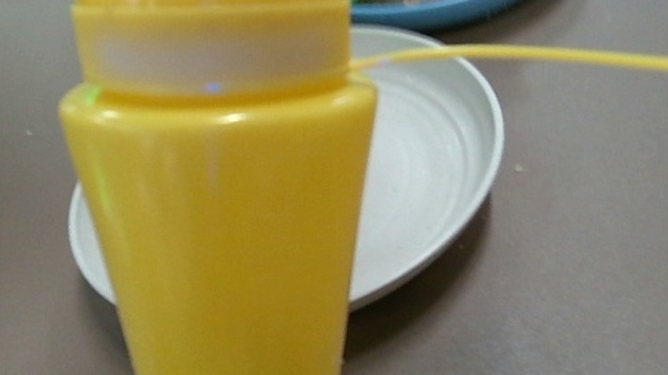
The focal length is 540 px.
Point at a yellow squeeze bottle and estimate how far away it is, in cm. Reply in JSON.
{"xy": [219, 115], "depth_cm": 6.2}
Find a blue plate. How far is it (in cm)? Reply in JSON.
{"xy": [477, 3], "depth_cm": 31.6}
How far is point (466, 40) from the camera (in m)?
0.332
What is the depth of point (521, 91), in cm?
28.4
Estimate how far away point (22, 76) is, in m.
0.448
